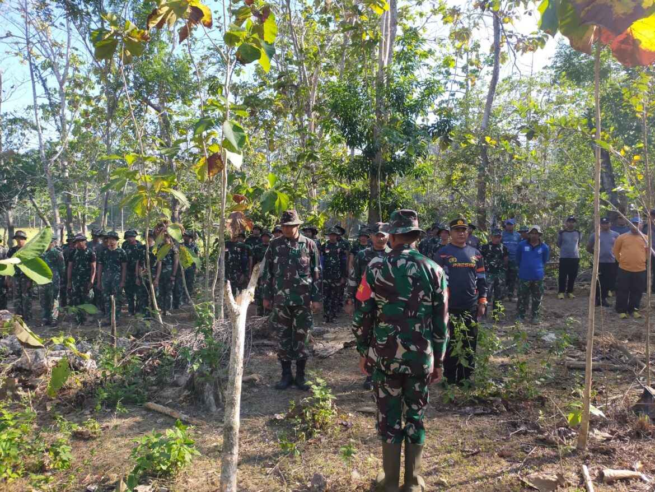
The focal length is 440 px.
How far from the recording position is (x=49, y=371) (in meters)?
5.06

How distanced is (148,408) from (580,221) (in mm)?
12428

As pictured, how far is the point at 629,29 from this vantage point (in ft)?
9.07

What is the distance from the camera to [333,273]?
29.9 ft

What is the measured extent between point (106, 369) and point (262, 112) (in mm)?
7724

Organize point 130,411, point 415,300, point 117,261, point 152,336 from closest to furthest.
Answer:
point 415,300
point 130,411
point 152,336
point 117,261

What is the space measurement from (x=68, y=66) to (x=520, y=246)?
15.2 m

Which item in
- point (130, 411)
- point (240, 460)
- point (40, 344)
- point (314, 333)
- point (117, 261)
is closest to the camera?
point (40, 344)

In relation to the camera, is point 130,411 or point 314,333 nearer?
point 130,411

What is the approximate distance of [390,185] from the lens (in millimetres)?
9055

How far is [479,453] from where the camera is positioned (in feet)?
11.5

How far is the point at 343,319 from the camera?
8.95 m

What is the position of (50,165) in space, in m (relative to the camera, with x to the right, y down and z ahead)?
(-9.11, -2.64, 14.44)

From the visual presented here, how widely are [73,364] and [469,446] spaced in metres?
4.36

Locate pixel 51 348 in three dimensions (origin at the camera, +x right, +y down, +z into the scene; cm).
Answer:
(-189, 70, 302)

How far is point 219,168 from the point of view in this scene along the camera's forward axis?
4582mm

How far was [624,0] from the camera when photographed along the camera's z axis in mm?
2574

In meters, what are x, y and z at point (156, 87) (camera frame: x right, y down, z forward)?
(-5.20, -4.82, 13.34)

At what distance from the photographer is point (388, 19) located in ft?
31.5

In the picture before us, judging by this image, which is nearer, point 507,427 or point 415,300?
point 415,300

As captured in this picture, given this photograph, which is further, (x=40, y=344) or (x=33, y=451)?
(x=33, y=451)

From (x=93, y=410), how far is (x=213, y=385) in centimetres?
120

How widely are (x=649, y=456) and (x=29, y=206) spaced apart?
2288cm
